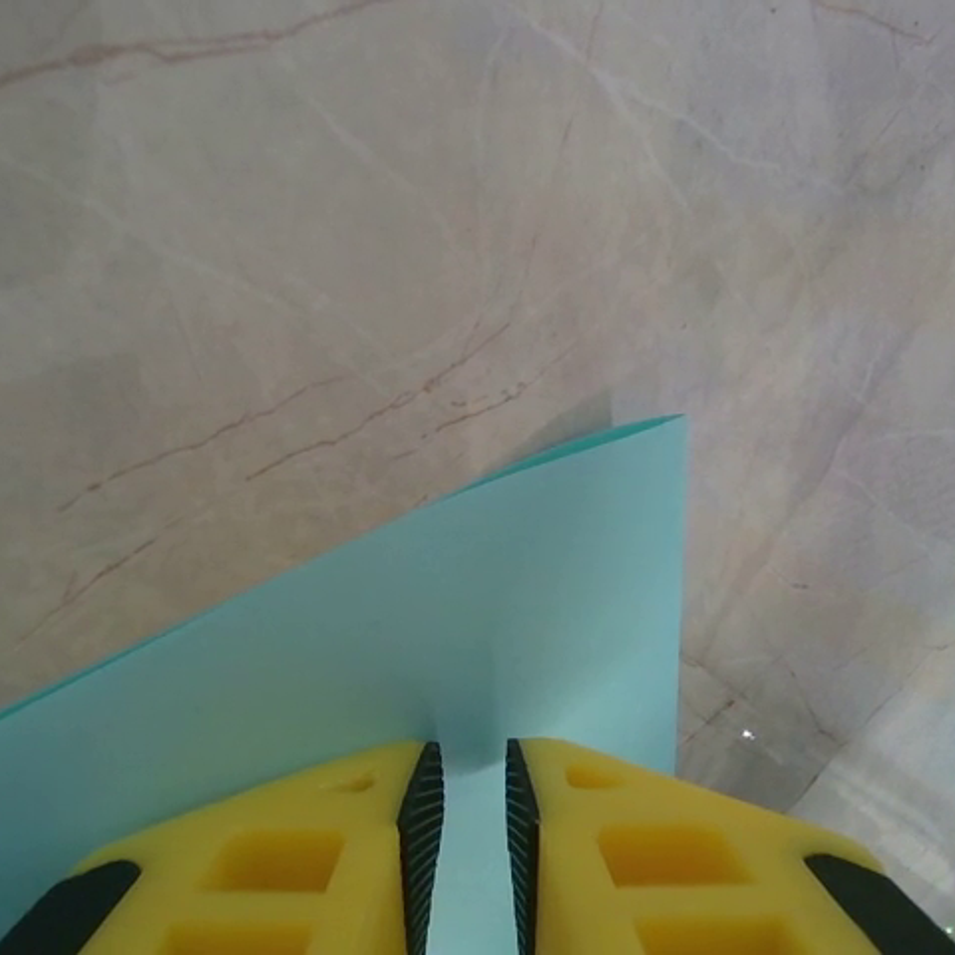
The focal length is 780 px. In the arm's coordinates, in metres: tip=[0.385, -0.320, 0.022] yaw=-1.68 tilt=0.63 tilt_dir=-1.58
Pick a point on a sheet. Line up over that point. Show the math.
Sheet: pixel (512, 599)
Spot straight below the gripper: (459, 768)
Offset right in the image ~ 0.008 m
Offset up in the image ~ 0.021 m
Image right, in the arm's axes = (cos(yaw), sin(yaw)) = (cos(-1.68), sin(-1.68)) = (-0.109, -0.994)
Image up, in the arm's axes = (-sin(yaw), cos(yaw)) = (0.994, -0.109)
Move = offset right * image right + offset up * image up = 0.008 * (-0.109, -0.994) + 0.021 * (0.994, -0.109) = (0.020, -0.010) m
Target = tip + move = (0.385, -0.320) + (0.020, -0.010) = (0.405, -0.330) m
Length of the move = sqrt(0.020**2 + (-0.010)**2) = 0.022 m
Lined up before moving (within 0.02 m)? 0.022 >= 0.02, so no
